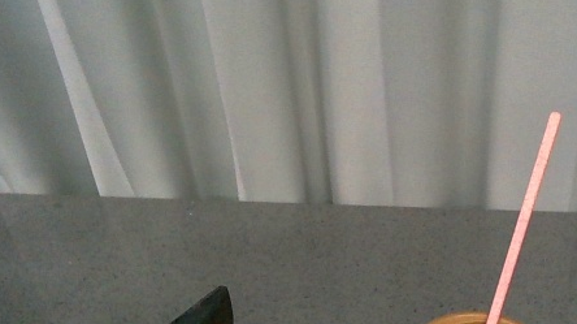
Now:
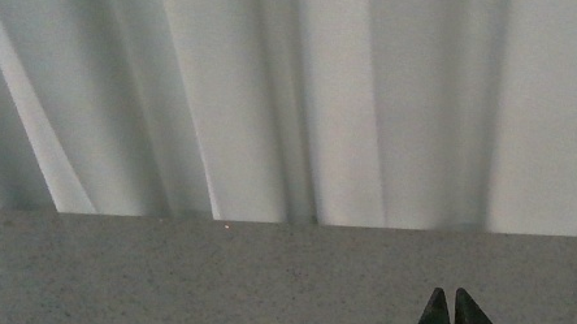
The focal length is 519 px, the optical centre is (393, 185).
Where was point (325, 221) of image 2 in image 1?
[340, 201]
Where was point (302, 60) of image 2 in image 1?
[320, 53]
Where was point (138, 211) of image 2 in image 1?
[172, 193]
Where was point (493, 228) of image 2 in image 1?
[492, 204]
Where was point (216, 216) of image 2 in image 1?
[242, 198]
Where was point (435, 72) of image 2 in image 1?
[437, 61]
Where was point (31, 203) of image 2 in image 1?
[76, 189]
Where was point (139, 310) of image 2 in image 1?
[177, 272]
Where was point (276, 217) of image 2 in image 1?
[295, 198]
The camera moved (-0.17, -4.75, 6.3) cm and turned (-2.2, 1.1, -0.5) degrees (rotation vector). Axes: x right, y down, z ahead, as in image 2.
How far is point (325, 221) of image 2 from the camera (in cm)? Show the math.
In image 1: (340, 201)
Lens distortion: small
Corrected for the turn = (340, 201) rotated by (2.2, -1.1, 0.5) degrees = (330, 181)
Parallax in y = 181 - 221 = -40 px
Pixels from centre = 181 - 185 = -4 px
Depth = (focal length · move down - pixels from centre · move ahead) / parallax = (519 · (-4.75) - (-4) · 6.3) / (-40) = (-2465.25 - (-25.2)) / (-40) = -2440.05 / (-40) = 61.0 cm
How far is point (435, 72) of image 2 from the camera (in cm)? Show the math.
In image 1: (437, 61)
Lens distortion: small
Corrected for the turn = (437, 61) rotated by (2.2, -1.1, 0.5) degrees = (429, 40)
Parallax in y = 40 - 72 = -32 px
Pixels from centre = 40 - 185 = -145 px
Depth = (focal length · move down - pixels from centre · move ahead) / parallax = (519 · (-4.75) - (-145) · 6.3) / (-32) = (-2465.25 - (-913.5)) / (-32) = -1551.75 / (-32) = 48.5 cm
